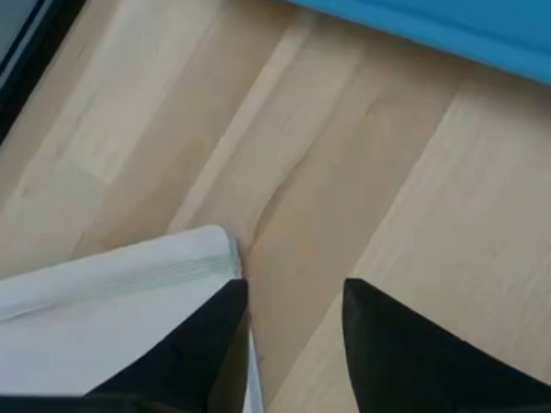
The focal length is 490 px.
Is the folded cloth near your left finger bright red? No, the cloth near my left finger is white.
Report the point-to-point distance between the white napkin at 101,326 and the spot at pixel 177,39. About 6.6 inches.
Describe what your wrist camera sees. I see a light wooden surface with my two black gripper fingers reaching in from the bottom. A white cloth with a stitched hem lies at the lower left. Part of a blue object shows at the upper right, and something with a dark edge is in the upper left corner.
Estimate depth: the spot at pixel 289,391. About 8.4 inches.
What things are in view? White cloth, blue object, dark-edged object, wooden surface, black gripper fingers
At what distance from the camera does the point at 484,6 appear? About 9.0 inches.
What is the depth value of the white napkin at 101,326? About 9.7 inches.
